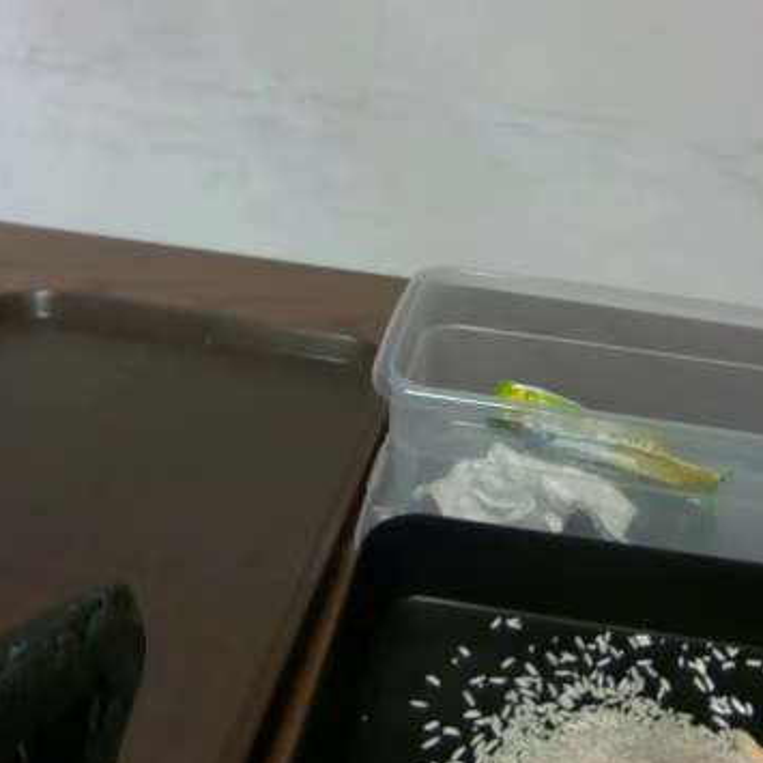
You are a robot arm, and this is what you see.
(1) Should you shift left or right to be lined up with the black tray at (450,572)?
Solution: left
(2) How much reach is still needed along the approach axis to get level with the black tray at (450,572), in cm? Just the number.
Solution: 17
